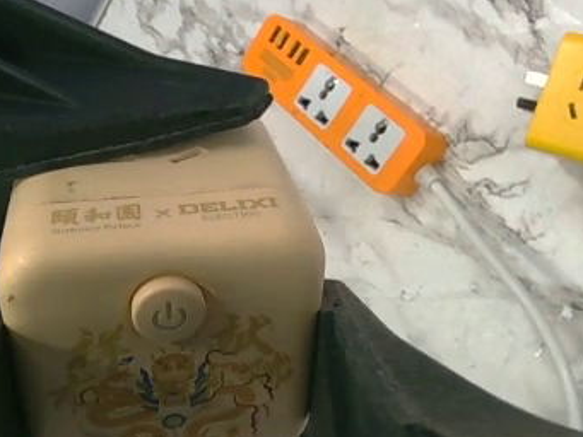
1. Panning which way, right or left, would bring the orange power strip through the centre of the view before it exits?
right
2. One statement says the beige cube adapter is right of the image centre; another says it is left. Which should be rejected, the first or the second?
the first
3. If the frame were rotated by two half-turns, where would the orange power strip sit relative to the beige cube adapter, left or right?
right
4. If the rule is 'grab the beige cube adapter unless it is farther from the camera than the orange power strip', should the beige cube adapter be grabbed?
yes
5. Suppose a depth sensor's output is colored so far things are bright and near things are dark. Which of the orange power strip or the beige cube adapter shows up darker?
the beige cube adapter
